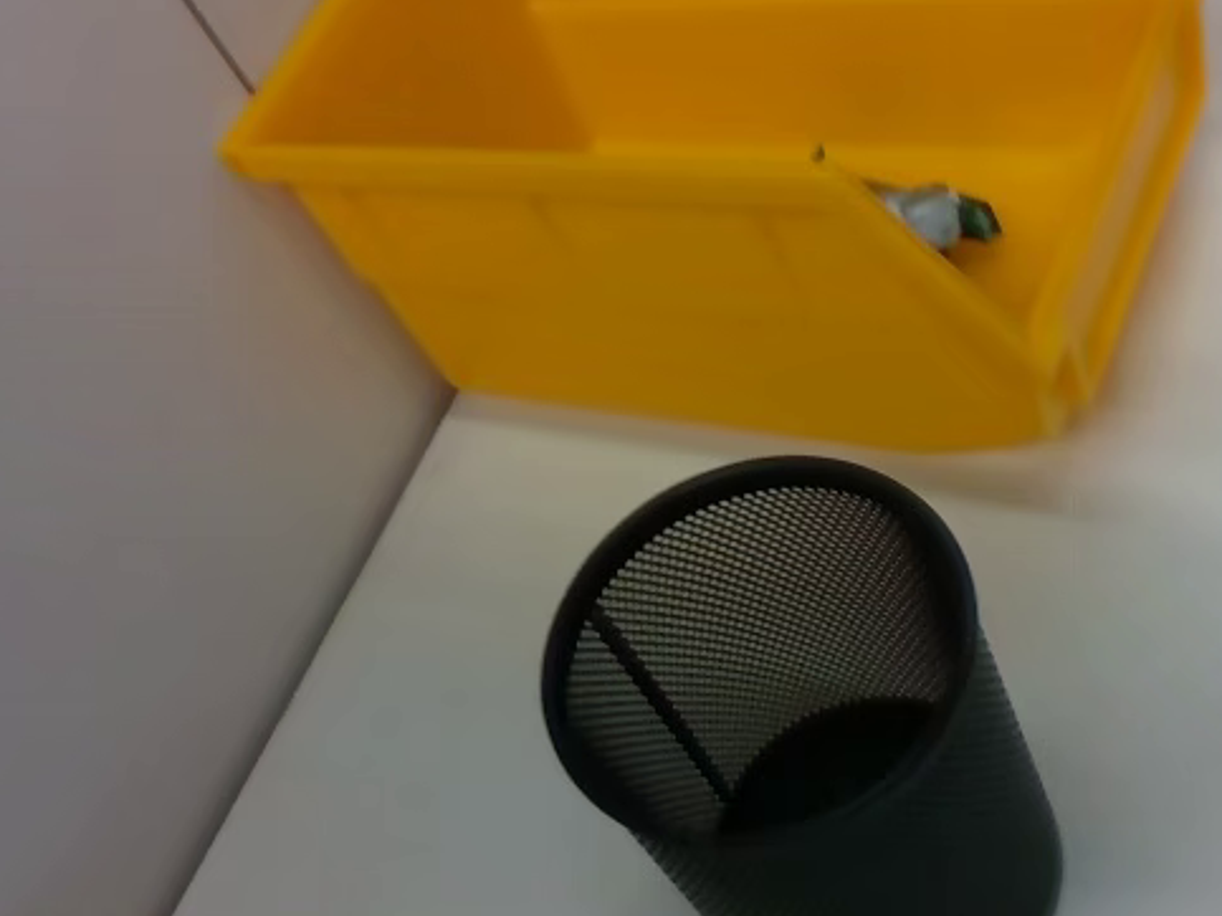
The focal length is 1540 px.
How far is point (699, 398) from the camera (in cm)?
43.8
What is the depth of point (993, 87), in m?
0.445
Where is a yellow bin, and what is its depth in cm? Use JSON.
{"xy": [616, 208], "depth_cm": 36.6}
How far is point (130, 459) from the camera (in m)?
0.399
